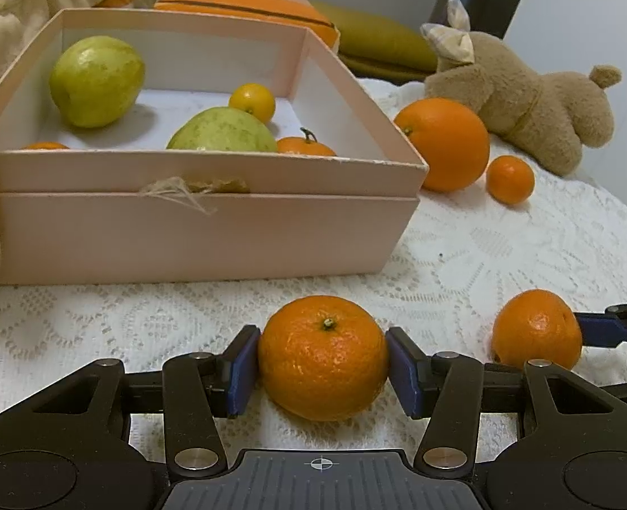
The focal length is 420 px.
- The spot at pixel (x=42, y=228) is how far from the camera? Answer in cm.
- Around 13.2 centimeters.
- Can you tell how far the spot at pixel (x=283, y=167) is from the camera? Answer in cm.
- Approximately 15.1 centimeters.
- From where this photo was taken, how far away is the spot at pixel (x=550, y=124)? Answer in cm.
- Its depth is about 37.5 centimeters.
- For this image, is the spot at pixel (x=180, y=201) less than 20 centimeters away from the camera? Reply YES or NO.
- YES
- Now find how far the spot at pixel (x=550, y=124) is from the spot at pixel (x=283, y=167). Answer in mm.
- 357 millimeters
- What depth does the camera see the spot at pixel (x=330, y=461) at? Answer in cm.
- Close to 6.3 centimeters.
